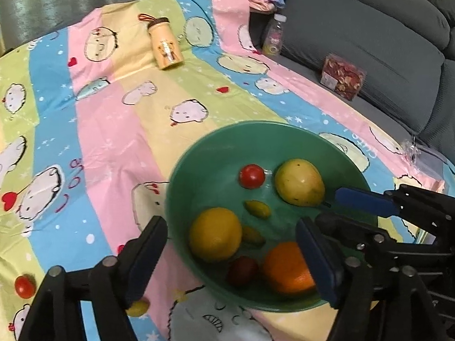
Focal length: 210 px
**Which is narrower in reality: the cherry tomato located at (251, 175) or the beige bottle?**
The cherry tomato.

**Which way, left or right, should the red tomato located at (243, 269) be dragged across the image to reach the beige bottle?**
Left.

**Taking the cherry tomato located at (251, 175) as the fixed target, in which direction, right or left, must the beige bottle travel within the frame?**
Right.

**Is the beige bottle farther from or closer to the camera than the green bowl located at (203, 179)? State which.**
Farther.

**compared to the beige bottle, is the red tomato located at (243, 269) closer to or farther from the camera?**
Closer.

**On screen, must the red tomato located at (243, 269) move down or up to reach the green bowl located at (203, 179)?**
Up.

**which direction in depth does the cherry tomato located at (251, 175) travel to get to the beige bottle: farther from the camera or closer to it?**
Farther.

